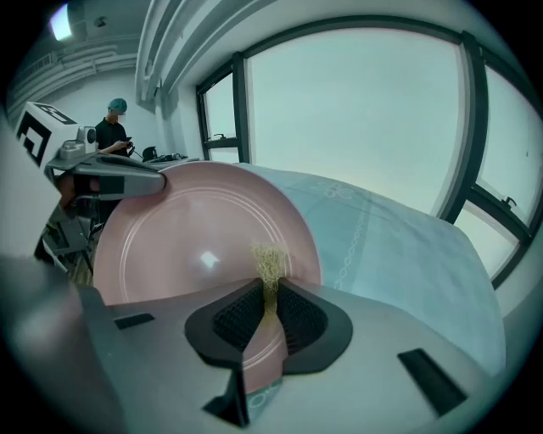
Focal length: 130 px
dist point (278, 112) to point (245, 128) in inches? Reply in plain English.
Going straight from point (278, 112) to point (245, 128) covers 15.0 inches.
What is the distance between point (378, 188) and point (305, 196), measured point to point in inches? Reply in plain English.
From point (378, 188) to point (305, 196) it is 24.6 inches.
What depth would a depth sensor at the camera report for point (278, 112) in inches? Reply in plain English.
The camera is separated from point (278, 112) by 33.8 inches.
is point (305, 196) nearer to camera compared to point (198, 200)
no
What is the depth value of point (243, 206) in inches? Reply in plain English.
From where the picture was taken, point (243, 206) is about 6.0 inches away.
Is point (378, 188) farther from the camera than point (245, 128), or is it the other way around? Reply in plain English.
Between point (378, 188) and point (245, 128), the more distant from the lens is point (245, 128).
